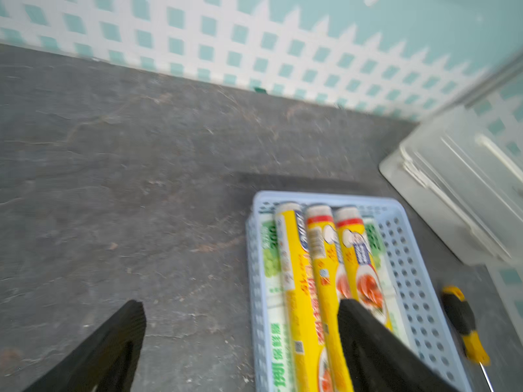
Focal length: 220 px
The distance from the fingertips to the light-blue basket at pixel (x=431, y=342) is 36.8 centimetres.
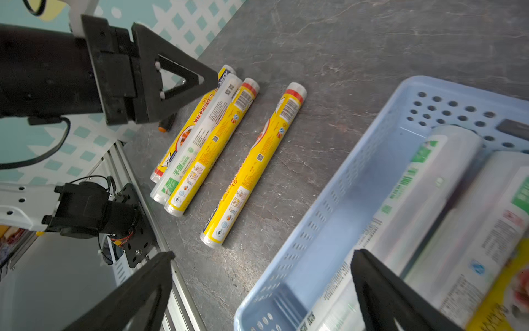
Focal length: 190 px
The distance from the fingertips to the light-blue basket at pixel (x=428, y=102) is 26.7 centimetres.
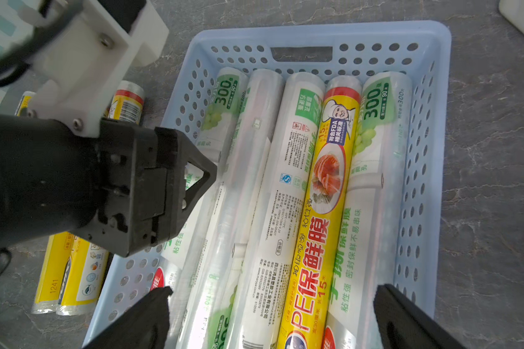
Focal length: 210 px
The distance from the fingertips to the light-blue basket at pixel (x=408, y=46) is 23.2 centimetres.
